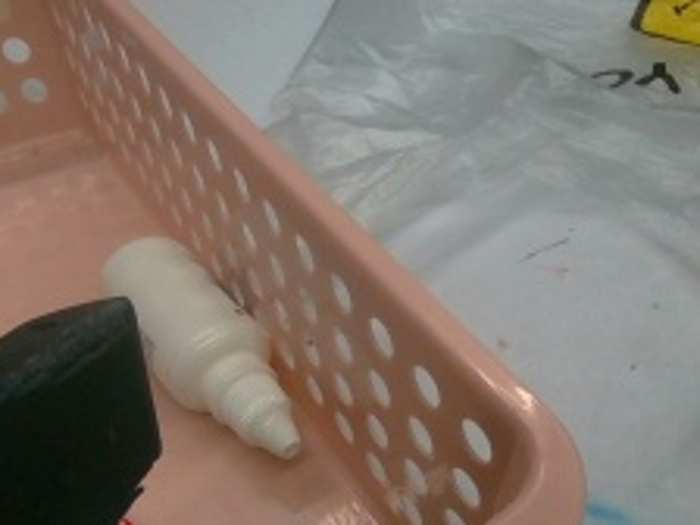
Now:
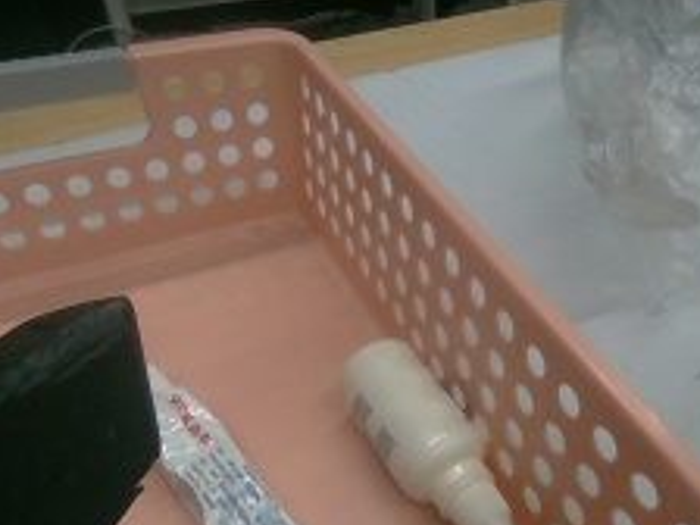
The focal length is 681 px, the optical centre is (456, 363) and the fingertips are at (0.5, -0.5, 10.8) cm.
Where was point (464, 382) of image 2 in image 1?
[237, 274]
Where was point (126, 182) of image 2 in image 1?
out of view
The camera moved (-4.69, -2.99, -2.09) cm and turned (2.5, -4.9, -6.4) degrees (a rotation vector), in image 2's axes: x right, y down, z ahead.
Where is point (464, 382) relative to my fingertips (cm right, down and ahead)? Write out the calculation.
Same point in image 1: (237, 274)
Lens distortion: small
Corrected for the turn = (237, 274) rotated by (-2.5, 4.9, 6.4) degrees = (310, 286)
Parallax in x = 310 - 464 = -154 px
Pixels from centre = 310 - 456 = -146 px
Depth = (focal length * move right - pixels from centre * move ahead) / parallax = (681 * (-4.69) - (-146) * (-2.09)) / (-154) = (-3193.89 - 305.14) / (-154) = -3499.03 / (-154) = 22.7 cm
Right of the camera = (x - centre x) * depth / focal length = (464 - 456) * 22.7 / 681 = 0.3 cm
Down from the camera = (y - centre y) * depth / focal length = (382 - 363) * 22.7 / 681 = 0.6 cm
Offset = (right, down, depth) - fingertips = (0.3, 0.6, 22.7) - (0.5, -0.5, 10.8) = (-0.2, 1.1, 11.9) cm
Between the fingers? no
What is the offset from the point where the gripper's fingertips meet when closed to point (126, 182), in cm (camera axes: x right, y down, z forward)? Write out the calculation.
Same point in image 1: out of view, so can't triangulate
Depth by eye ≈ 27.4 cm
Right of the camera = (x - centre x) * depth / focal length = (126 - 456) * 27.4 / 681 = -13.3 cm
Down from the camera = (y - centre y) * depth / focal length = (182 - 363) * 27.4 / 681 = -7.3 cm
Offset = (right, down, depth) - fingertips = (-13.3, -7.3, 27.4) - (0.5, -0.5, 10.8) = (-13.8, -6.8, 16.6) cm
Between the fingers? no
